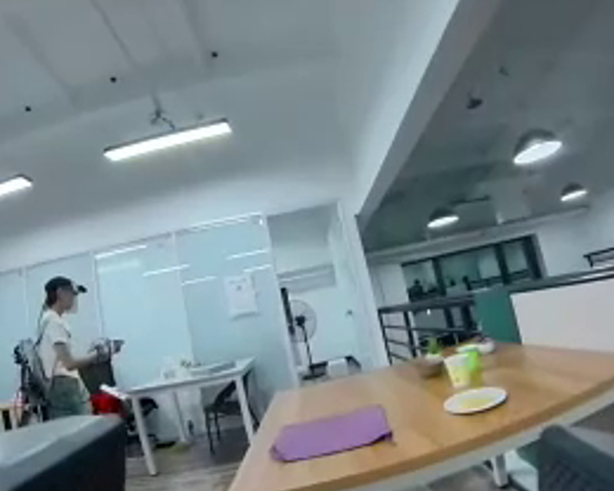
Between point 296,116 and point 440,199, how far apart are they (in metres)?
2.622

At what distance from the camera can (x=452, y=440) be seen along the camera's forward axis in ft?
1.983

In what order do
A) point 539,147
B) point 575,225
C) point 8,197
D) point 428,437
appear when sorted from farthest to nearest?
1. point 575,225
2. point 8,197
3. point 539,147
4. point 428,437

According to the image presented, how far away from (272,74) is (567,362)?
3703 millimetres

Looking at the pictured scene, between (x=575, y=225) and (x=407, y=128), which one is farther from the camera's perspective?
(x=575, y=225)

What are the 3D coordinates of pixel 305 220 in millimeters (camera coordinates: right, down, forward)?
(-19, -345, 4892)

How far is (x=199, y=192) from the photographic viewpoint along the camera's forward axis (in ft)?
14.068

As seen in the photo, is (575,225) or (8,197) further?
(575,225)

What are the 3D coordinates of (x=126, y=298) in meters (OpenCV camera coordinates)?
(-2.198, 0.634, 4.057)

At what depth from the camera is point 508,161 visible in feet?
16.870

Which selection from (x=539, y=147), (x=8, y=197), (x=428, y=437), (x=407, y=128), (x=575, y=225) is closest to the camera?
(x=428, y=437)

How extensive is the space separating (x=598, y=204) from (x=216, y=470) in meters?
6.690

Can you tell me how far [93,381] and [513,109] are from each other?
19.970ft

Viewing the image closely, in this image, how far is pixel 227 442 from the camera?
324.5cm

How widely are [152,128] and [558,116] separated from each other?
550.2 cm

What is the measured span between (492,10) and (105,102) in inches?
148.53

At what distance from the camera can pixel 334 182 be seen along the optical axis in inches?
168.78

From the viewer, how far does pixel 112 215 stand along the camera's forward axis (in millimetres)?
4224

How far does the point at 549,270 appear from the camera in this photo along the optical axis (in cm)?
488.8

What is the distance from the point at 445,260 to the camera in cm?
524.6

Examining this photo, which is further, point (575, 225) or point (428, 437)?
point (575, 225)

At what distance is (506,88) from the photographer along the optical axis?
369.1 centimetres

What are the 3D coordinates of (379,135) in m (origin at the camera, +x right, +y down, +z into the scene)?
(0.593, -0.921, 2.846)
